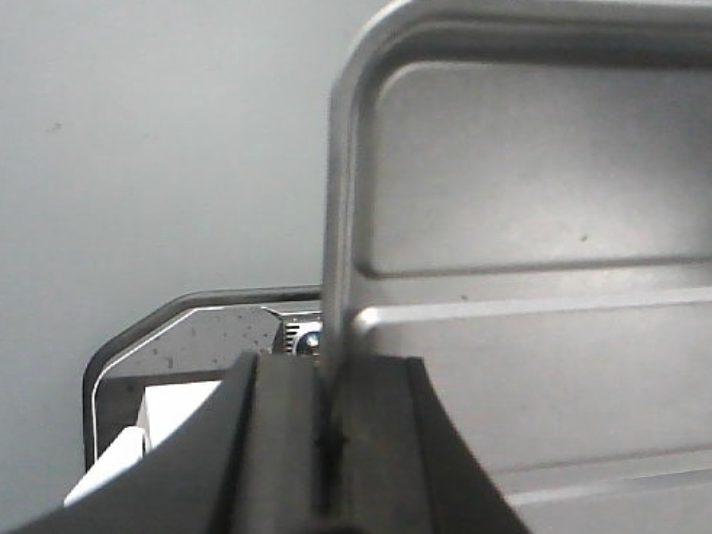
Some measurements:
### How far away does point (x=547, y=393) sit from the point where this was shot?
It's roughly 170 mm from the lens.

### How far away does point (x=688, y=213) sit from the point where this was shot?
It's roughly 178 mm from the lens.

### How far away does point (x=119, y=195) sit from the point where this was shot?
It's roughly 882 mm from the lens.

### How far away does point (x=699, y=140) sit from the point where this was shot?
It's roughly 170 mm from the lens.

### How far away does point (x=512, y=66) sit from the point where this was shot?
It's roughly 146 mm from the lens.

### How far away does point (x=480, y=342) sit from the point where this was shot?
It's roughly 157 mm from the lens.

